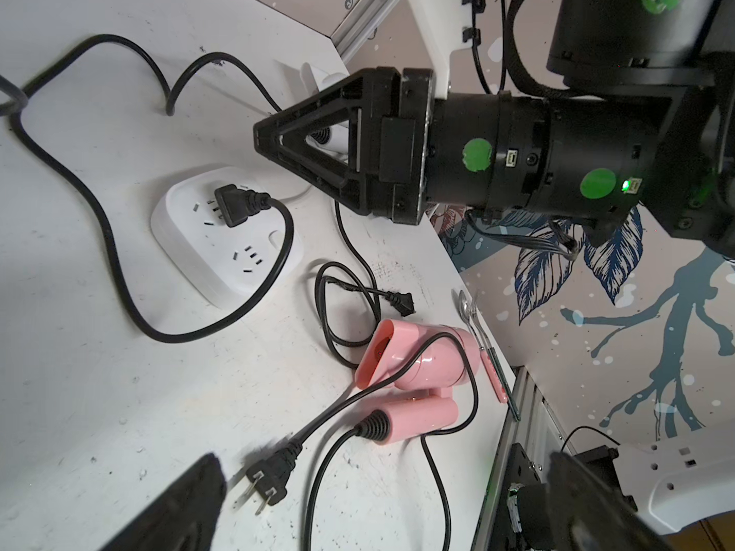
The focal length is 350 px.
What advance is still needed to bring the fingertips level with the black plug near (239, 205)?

188 millimeters.

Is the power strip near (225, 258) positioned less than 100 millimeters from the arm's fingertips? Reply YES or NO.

NO.

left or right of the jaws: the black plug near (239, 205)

Left.

